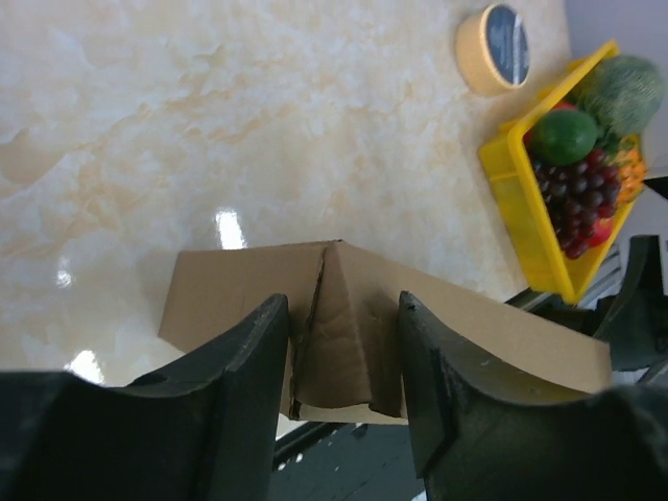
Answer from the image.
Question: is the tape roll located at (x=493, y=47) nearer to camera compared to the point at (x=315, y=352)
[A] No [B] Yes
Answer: [A] No

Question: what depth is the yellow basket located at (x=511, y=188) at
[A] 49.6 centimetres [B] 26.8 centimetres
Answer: [A] 49.6 centimetres

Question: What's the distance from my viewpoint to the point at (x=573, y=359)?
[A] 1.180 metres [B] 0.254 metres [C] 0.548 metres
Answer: [B] 0.254 metres

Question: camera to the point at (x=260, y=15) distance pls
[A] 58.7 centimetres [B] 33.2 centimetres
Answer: [B] 33.2 centimetres

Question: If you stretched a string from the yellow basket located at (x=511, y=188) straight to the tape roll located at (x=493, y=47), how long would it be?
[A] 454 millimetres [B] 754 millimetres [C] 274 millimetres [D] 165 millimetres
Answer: [D] 165 millimetres

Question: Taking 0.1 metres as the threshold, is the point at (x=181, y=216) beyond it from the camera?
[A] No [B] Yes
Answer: [B] Yes

